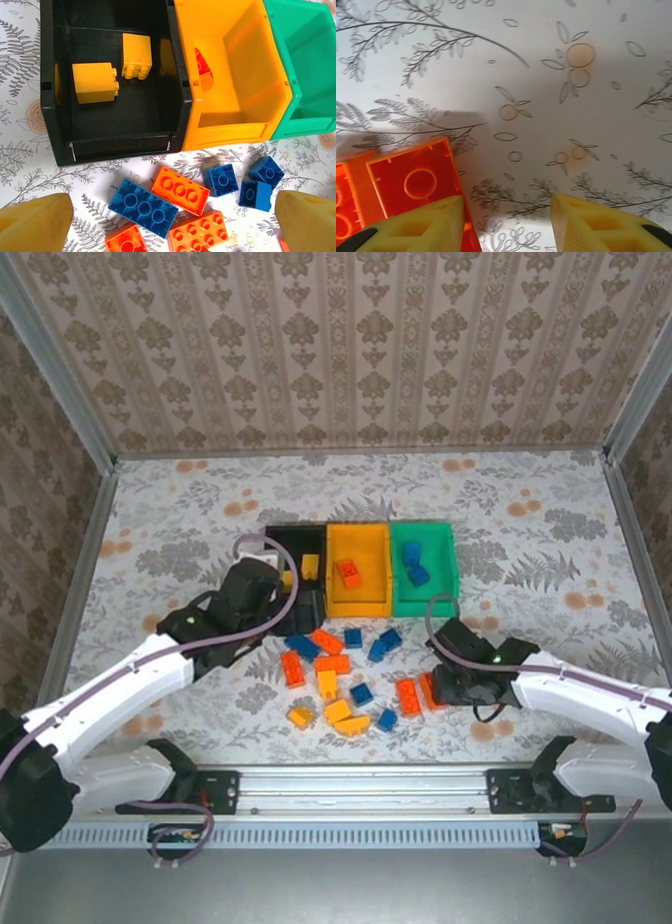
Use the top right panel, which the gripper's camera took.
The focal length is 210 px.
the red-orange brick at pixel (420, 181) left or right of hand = left
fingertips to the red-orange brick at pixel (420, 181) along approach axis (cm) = 1
